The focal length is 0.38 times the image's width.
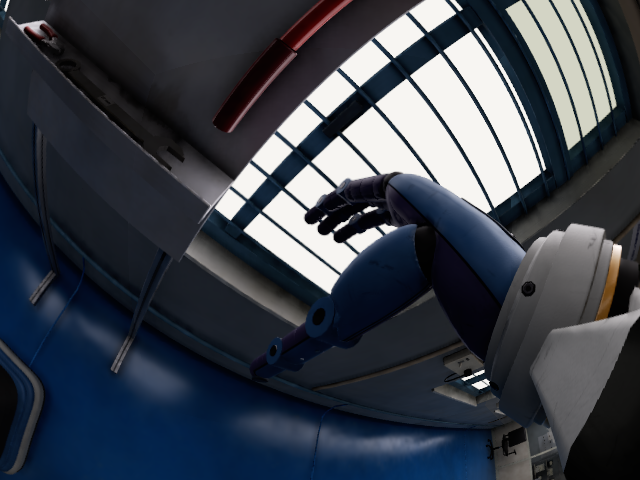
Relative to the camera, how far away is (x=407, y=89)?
0.463 metres

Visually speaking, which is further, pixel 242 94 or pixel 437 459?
pixel 437 459

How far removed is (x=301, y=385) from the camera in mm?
1272

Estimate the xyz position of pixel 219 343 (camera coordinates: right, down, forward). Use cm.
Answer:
(-47.9, 49.3, 102.8)

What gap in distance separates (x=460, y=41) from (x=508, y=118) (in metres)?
0.236

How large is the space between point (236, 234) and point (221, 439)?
1.171 metres

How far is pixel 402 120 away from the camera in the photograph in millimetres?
512

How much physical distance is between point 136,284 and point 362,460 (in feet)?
6.817

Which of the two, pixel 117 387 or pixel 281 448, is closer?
pixel 117 387

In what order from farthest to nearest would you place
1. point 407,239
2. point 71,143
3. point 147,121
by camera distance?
point 71,143, point 147,121, point 407,239

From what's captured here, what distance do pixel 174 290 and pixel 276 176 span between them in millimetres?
602

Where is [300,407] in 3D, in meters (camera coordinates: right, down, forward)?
(-0.136, 1.171, 1.430)

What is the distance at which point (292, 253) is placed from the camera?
2.644ft

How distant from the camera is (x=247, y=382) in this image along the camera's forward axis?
51.00 inches

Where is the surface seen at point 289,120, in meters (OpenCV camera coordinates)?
(-0.074, -0.289, 0.541)

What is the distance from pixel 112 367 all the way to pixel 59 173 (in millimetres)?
890

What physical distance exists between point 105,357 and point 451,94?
1682 millimetres

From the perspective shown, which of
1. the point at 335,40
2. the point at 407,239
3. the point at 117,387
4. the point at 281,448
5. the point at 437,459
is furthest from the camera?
the point at 437,459

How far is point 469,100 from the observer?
44.9 centimetres

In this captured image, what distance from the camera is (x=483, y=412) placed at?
78.86 inches

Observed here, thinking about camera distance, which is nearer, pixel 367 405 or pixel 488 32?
pixel 488 32

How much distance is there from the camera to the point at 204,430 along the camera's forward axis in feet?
3.029

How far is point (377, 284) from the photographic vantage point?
8.7cm
